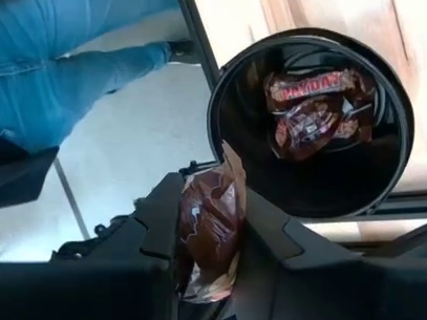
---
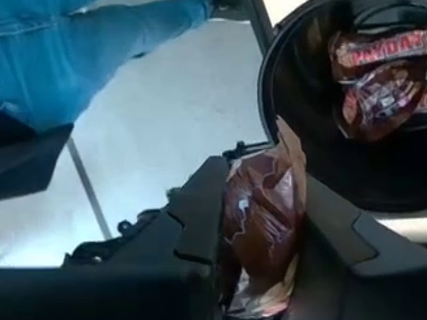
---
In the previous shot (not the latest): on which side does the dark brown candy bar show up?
right
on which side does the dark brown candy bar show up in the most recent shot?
right
